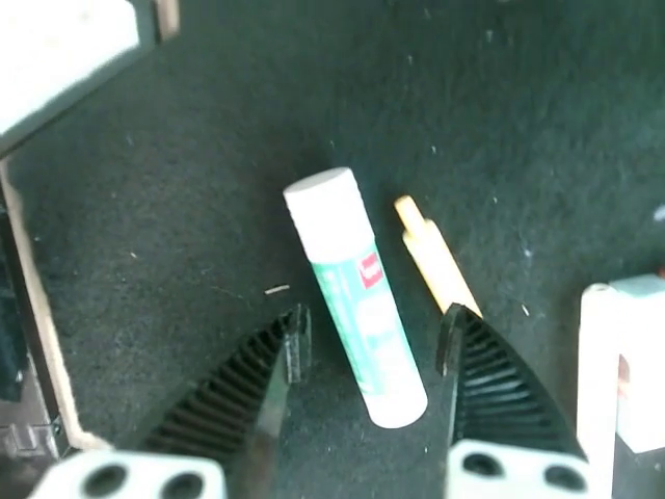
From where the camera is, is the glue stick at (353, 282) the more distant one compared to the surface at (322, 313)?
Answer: No
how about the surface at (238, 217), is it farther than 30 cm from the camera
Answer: No
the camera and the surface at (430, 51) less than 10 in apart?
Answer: Yes
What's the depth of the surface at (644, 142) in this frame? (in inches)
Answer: 6.2 in
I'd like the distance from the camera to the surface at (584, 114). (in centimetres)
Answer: 15.2 cm
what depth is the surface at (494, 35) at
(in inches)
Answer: 5.6 in
